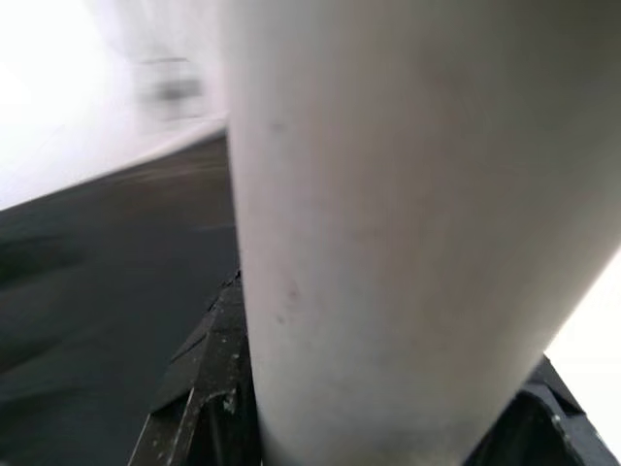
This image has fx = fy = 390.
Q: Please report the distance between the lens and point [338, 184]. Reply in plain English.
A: Somewhere near 46 millimeters.
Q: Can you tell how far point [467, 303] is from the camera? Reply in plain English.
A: It's about 49 millimeters away.
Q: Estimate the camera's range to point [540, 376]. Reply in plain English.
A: Around 64 millimeters.
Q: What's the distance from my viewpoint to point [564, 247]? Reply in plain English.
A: 47 millimeters or so.
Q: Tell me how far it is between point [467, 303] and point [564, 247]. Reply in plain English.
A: I get 13 millimeters.
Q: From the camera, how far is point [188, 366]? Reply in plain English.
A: Maybe 63 millimeters.
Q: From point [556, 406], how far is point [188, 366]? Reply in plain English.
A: About 59 millimeters, straight-line.
